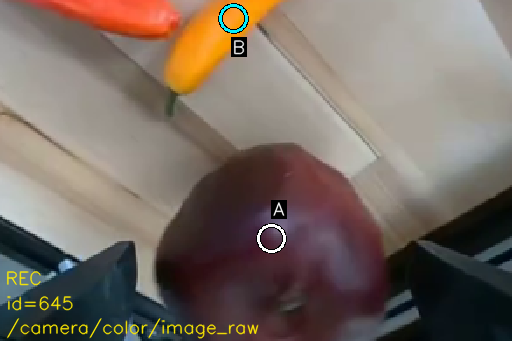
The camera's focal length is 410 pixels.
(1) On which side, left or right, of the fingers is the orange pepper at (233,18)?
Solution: left
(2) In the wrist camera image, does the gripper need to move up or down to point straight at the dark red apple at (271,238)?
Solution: up
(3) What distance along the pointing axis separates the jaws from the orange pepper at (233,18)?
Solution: approximately 24 mm
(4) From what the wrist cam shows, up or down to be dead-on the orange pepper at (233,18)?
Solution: up
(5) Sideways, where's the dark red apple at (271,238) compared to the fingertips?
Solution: left: 3 mm
